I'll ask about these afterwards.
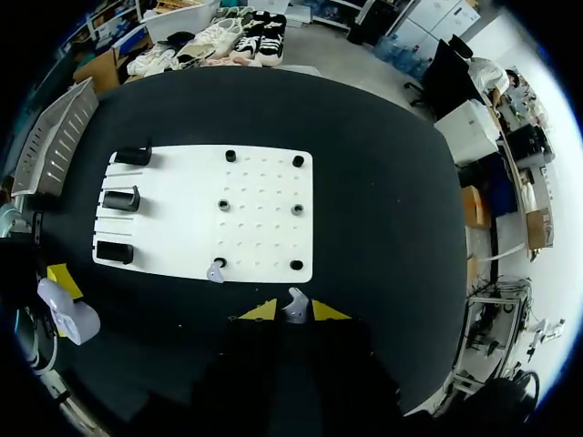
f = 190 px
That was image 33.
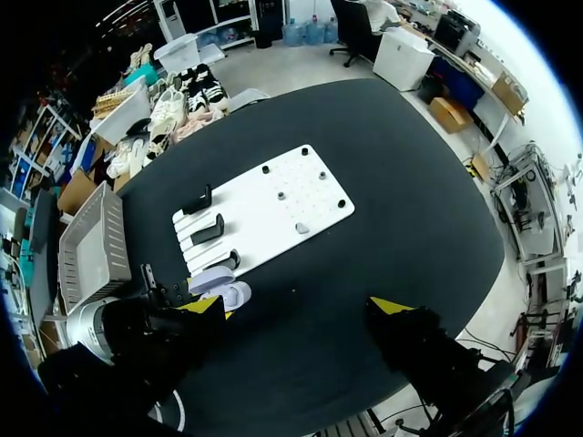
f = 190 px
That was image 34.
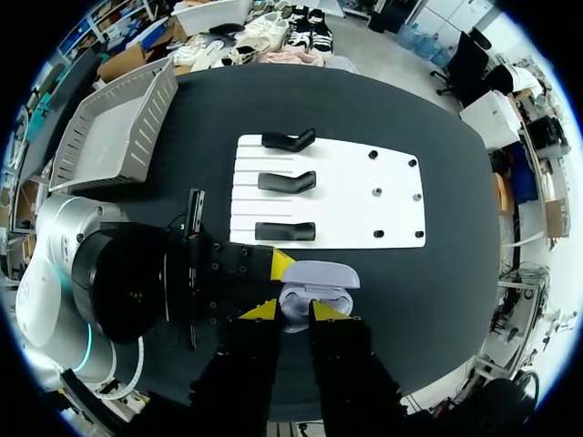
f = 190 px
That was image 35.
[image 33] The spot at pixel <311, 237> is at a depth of 21.7 centimeters.
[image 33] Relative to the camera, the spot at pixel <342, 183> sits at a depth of 24.6 centimeters.
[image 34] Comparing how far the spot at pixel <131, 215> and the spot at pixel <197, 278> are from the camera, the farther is the spot at pixel <131, 215>.
